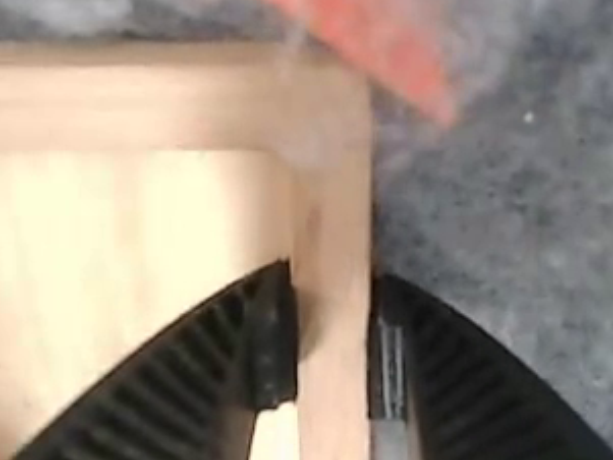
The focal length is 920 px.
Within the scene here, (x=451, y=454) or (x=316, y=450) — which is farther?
(x=316, y=450)

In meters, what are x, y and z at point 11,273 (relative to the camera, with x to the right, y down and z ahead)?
(-0.038, 0.005, 0.125)

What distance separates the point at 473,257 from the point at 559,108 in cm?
2.3

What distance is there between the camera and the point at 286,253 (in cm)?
12.1

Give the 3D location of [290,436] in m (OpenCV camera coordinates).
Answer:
(-0.002, 0.029, 0.132)

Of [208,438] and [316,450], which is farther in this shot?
[316,450]

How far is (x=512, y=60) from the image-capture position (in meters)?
0.10

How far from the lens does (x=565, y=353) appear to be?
123 millimetres

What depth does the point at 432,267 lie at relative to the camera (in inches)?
4.66

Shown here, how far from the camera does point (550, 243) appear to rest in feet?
0.38

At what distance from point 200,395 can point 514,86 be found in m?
0.05

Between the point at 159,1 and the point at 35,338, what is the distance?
0.05m

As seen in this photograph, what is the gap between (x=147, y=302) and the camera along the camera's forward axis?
12.6 centimetres

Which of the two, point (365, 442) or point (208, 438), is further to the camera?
point (365, 442)

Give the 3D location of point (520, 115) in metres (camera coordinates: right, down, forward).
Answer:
(0.025, -0.014, 0.106)

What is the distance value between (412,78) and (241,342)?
0.119 feet

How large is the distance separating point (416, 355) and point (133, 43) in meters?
0.05

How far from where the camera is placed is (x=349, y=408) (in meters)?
0.12

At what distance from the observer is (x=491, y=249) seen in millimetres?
116

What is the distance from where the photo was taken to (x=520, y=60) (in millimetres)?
102

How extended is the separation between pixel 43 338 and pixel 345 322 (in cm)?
4.2
